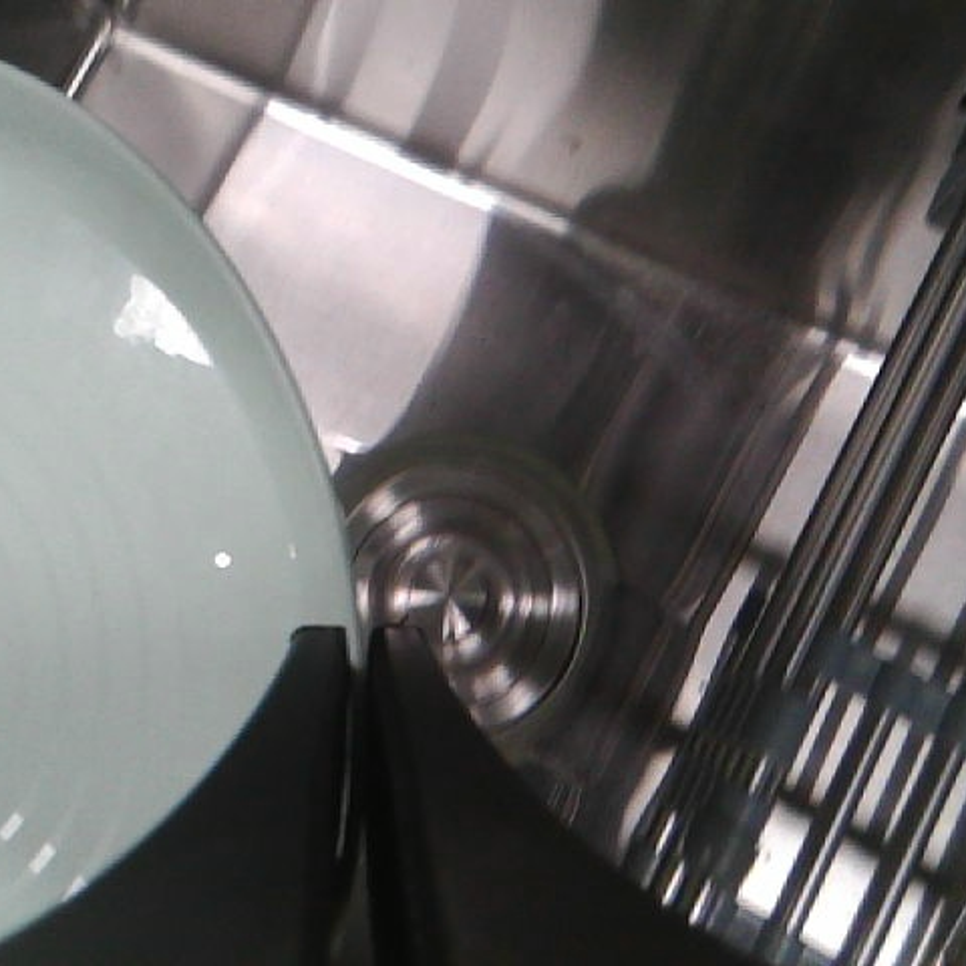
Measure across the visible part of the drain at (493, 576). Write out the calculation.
Real span ≈ 11.8 cm
Opposite edges: (359, 462), (581, 651)
Apparent span = √((581 − 359)² + (651 − 462)²) = 292 px
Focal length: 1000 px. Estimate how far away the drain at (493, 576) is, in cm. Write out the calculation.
Depth = focal length × real span / apparent span = 1000 × 11.8 / 292 = 40.4 cm
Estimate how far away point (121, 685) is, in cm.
14.3
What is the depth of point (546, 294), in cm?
42.2
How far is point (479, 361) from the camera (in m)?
0.419
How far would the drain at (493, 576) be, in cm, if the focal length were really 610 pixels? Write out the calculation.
Depth = focal length × real span / apparent span = 610 × 11.8 / 292 = 24.7 cm
